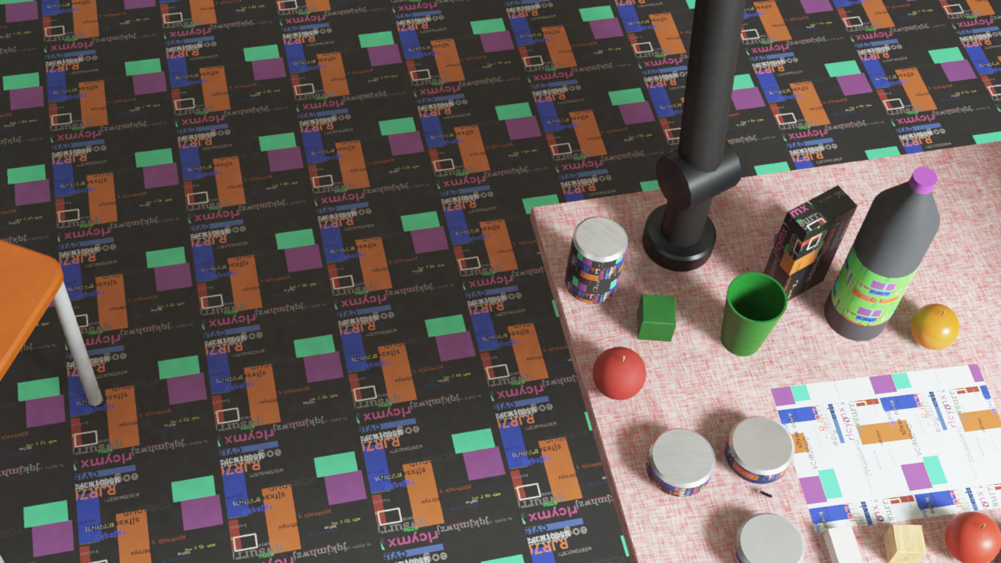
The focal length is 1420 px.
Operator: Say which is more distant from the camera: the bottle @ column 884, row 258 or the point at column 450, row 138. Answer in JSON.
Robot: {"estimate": "point at column 450, row 138"}
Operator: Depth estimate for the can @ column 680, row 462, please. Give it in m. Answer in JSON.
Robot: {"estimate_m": 1.80}
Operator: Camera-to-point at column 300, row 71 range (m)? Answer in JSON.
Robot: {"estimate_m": 3.40}
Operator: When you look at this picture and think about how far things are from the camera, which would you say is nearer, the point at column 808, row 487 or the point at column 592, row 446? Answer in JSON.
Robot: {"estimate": "point at column 808, row 487"}
